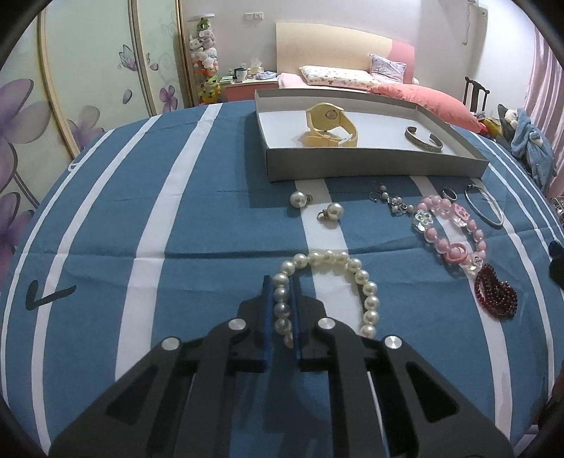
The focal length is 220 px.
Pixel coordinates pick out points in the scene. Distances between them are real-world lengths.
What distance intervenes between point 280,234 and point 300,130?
17.0 cm

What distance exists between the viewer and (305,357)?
0.064 m

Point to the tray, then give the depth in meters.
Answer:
[370, 162], 0.182 meters

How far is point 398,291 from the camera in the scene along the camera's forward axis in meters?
0.124

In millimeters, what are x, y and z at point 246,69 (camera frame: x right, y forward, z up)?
(-322, 1574, 1475)

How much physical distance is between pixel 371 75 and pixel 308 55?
0.621m

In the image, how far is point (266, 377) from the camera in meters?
0.094

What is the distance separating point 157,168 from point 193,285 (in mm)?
161

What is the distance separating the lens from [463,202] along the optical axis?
18.1cm

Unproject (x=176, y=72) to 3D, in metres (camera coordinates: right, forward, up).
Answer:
(-0.914, 1.333, 1.362)

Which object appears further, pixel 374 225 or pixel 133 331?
pixel 374 225

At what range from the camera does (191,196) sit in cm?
18.0

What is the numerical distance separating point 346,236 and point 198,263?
0.344ft

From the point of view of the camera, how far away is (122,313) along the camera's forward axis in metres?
0.110

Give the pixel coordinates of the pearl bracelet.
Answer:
[366,292]

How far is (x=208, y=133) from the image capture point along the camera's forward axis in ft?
0.853

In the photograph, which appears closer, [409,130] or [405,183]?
[405,183]

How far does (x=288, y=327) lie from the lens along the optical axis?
109mm

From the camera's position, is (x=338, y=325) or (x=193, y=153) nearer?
(x=338, y=325)
